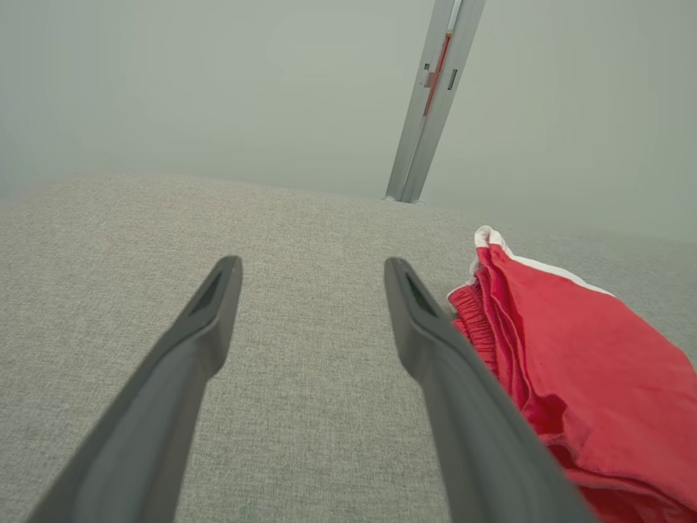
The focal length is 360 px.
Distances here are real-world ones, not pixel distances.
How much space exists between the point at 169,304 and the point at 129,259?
0.069 metres

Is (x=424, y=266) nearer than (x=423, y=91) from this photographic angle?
Yes

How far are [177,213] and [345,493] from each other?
290 mm

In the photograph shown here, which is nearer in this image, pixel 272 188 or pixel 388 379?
pixel 388 379

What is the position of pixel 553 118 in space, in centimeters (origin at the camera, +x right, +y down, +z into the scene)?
(38.6, -27.2, 71.7)

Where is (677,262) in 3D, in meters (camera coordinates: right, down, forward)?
(0.395, 0.001, 0.470)

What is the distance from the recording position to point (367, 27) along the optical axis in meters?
0.601

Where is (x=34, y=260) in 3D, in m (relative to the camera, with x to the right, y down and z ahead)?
(-0.255, -0.001, 0.259)

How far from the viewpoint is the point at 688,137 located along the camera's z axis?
75.5 cm

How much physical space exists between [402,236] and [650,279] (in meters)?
0.264

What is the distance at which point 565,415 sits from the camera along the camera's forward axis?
17.4 cm

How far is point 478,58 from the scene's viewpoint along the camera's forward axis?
2.115 feet

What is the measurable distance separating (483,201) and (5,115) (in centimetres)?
102.1

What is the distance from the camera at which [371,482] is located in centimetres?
18.7

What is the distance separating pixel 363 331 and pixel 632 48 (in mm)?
749

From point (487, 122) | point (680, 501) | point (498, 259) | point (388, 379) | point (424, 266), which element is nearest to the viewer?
point (680, 501)

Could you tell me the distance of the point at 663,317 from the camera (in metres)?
0.351

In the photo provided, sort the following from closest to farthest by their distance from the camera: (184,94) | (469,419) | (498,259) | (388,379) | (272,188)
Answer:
(469,419), (388,379), (498,259), (272,188), (184,94)

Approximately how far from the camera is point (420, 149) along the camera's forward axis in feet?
2.418

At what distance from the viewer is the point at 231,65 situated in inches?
24.28

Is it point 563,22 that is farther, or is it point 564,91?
point 564,91

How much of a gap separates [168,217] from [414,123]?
0.527 metres

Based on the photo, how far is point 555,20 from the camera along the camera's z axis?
2.031 ft
